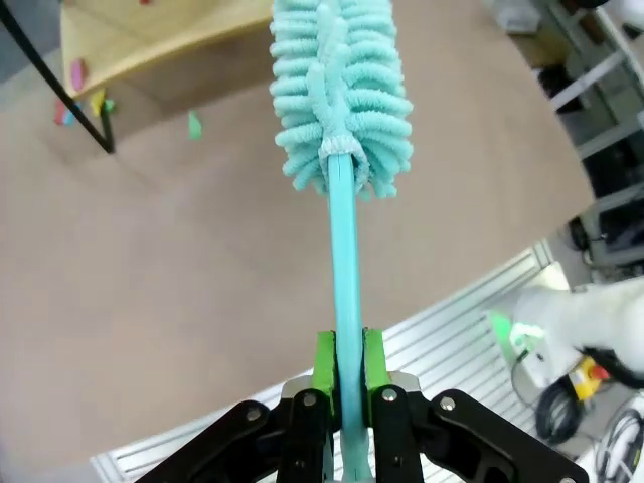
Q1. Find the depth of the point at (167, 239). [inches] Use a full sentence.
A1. The distance between the lens and the point at (167, 239) is 18.2 inches.

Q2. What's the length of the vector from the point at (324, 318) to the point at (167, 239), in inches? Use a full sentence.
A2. The actual distance between the point at (324, 318) and the point at (167, 239) is close to 9.4 inches.

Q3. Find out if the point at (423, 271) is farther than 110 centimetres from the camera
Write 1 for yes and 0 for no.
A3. 0

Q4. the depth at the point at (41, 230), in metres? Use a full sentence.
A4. The camera sees the point at (41, 230) at a depth of 0.427 metres.

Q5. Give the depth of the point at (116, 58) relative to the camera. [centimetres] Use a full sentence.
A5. The camera sees the point at (116, 58) at a depth of 32.5 centimetres.

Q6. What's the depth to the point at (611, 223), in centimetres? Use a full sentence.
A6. Relative to the camera, the point at (611, 223) sits at a depth of 153.2 centimetres.

